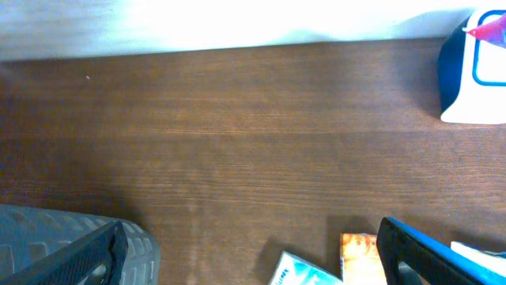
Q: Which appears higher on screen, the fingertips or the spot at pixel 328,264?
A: the fingertips
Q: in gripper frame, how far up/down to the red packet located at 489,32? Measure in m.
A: up 0.06 m
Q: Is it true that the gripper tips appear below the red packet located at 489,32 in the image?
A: yes
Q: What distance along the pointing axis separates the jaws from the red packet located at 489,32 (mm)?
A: 249 mm
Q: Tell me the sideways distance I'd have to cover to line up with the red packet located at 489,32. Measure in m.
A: right 0.27 m
